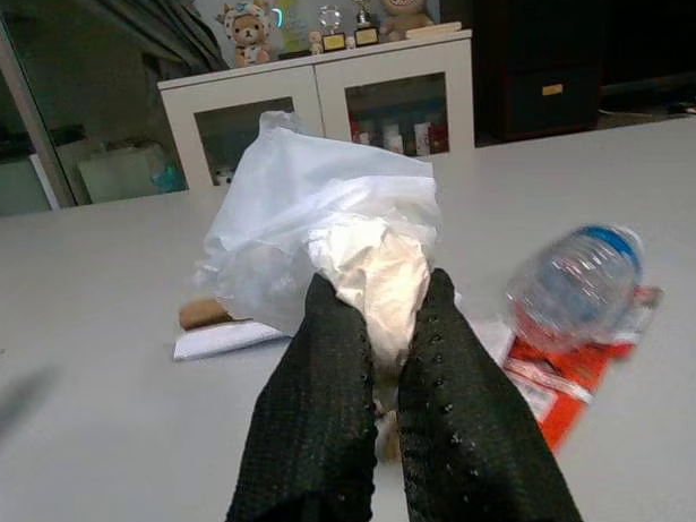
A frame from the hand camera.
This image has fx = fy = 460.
spatial distance the spot at (223, 101) to the crumpled white plastic bag at (320, 214): 104 centimeters.
the crumpled white plastic bag at (320, 214)-to-red wrapper at (570, 378) depth gap: 12 centimeters.
the spot at (343, 191) depth value: 11 centimeters.
the spot at (235, 291) distance from the red wrapper at (570, 378): 19 centimeters.
